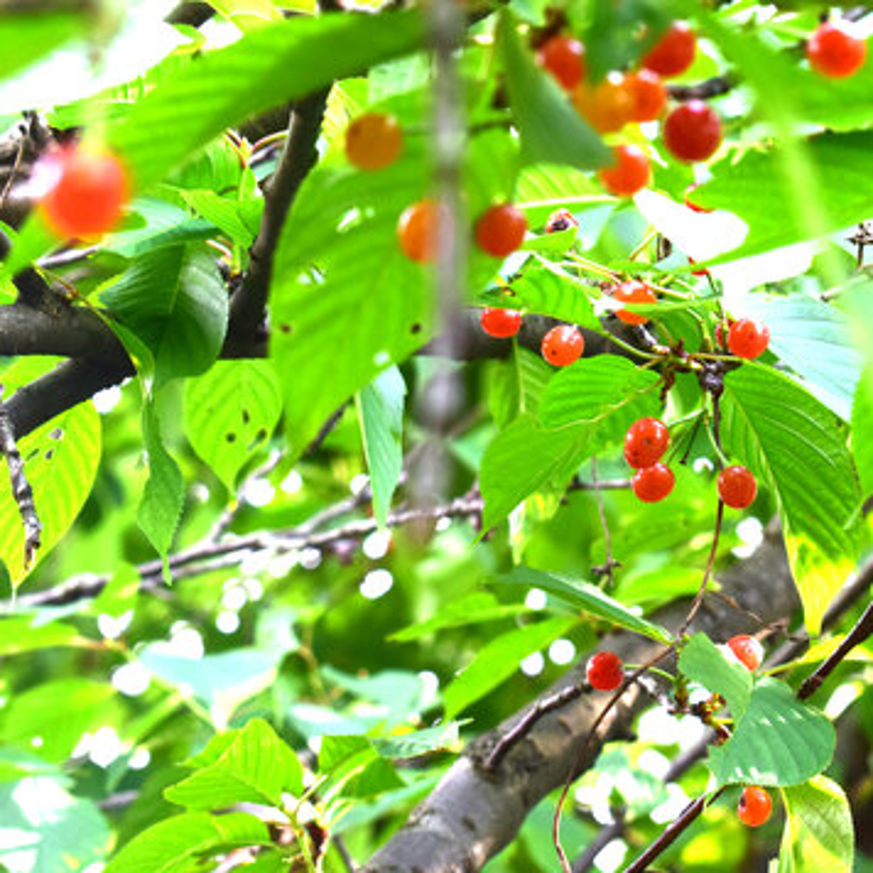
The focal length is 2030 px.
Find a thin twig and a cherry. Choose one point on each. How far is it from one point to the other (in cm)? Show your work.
Thin twig: at (869, 616), depth ≈ 49.9 cm
Cherry: at (84, 192), depth ≈ 30.5 cm
Difference in the image plane ≈ 16.0 cm
Depth difference = 49.9 − 30.5 = 19.4 cm
Straight-line distance = √(difference in the image plane² + depth difference²) = √(16.0² + 19.4²) = 25.1 cm
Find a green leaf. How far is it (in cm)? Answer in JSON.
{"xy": [253, 84], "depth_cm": 31.0}
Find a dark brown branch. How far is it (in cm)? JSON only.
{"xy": [275, 219], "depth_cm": 42.2}
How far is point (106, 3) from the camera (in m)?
0.27
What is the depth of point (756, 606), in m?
0.73
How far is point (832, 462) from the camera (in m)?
0.49
